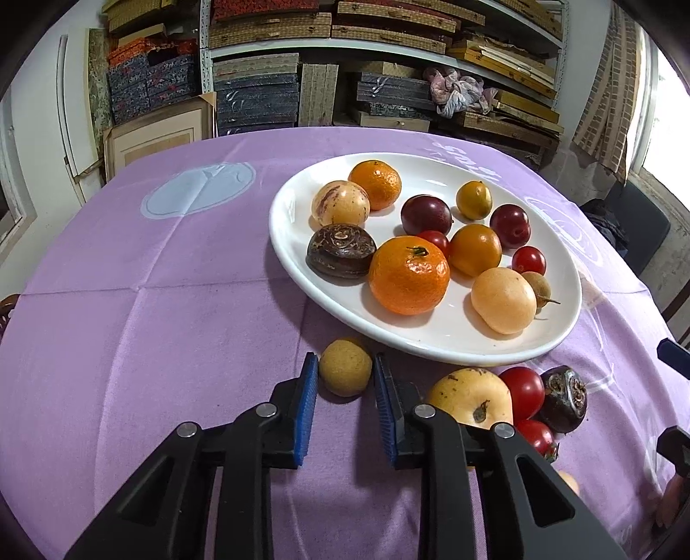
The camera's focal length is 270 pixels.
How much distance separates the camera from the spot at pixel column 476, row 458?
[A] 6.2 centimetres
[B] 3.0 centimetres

A

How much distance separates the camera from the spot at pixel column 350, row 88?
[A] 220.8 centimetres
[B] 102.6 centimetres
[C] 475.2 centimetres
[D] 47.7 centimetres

B

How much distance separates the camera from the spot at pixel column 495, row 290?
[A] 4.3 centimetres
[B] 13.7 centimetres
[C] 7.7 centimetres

B

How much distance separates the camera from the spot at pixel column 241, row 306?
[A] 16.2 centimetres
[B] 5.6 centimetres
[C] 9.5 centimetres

A

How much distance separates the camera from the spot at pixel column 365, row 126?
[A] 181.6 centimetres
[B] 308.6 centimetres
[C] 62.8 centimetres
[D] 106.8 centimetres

D

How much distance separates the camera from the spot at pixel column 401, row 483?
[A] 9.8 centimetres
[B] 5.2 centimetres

A

